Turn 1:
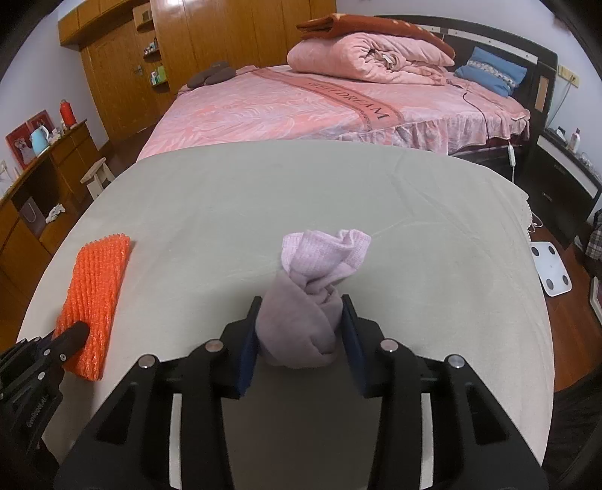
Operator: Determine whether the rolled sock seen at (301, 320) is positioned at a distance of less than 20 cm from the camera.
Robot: Yes
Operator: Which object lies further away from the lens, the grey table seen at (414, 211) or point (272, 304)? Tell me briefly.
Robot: The grey table seen at (414, 211), by depth.
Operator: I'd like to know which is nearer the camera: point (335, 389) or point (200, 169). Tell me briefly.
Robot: Point (335, 389), I think.
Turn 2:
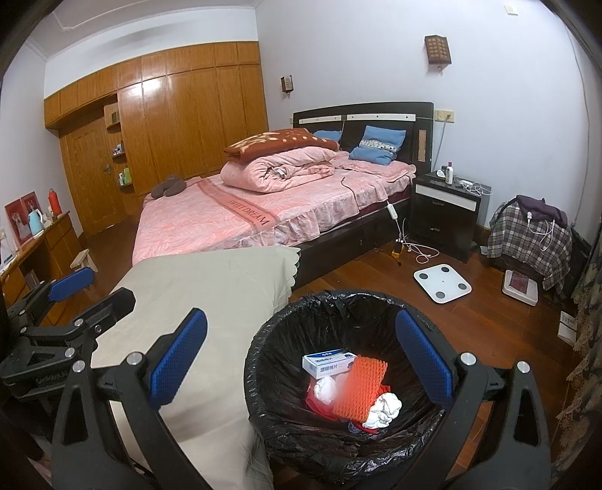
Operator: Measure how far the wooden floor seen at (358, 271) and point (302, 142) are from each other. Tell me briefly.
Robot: Estimated: 88.2 cm.
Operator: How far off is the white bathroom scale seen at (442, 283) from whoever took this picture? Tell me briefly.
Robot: 112.1 cm.
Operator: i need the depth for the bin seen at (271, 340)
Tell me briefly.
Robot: The camera is 36.9 cm from the bin seen at (271, 340).
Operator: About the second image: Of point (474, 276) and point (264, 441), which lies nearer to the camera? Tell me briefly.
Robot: Point (264, 441) is the nearer one.
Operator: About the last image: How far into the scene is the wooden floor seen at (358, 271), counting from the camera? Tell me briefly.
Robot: About 135.4 cm from the camera.
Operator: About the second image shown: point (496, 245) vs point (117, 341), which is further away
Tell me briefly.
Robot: That's point (496, 245).
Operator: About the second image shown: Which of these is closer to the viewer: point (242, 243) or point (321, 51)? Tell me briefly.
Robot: Should be point (242, 243).
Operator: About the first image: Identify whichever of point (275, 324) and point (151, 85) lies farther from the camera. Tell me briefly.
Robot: point (151, 85)
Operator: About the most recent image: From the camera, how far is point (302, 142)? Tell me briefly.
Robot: Around 138.1 cm.
